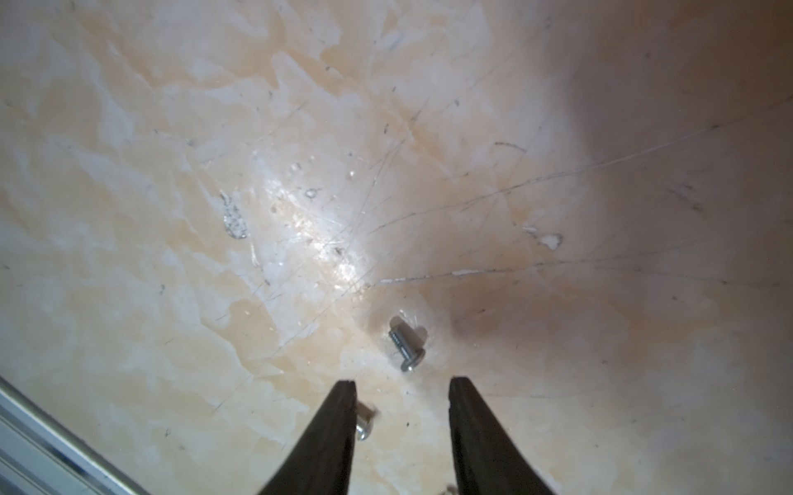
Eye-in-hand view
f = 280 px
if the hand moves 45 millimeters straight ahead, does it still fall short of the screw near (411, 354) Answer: no
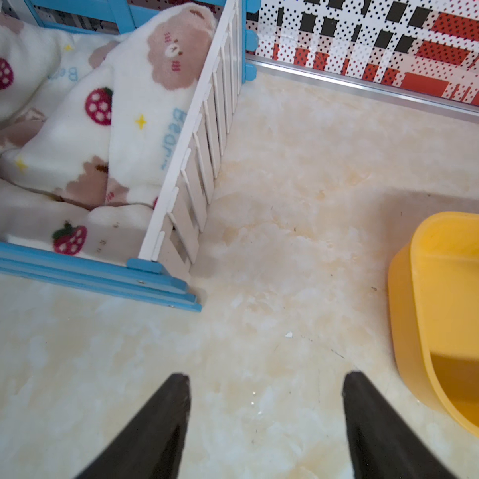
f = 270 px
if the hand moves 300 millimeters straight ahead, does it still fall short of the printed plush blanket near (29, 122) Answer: no
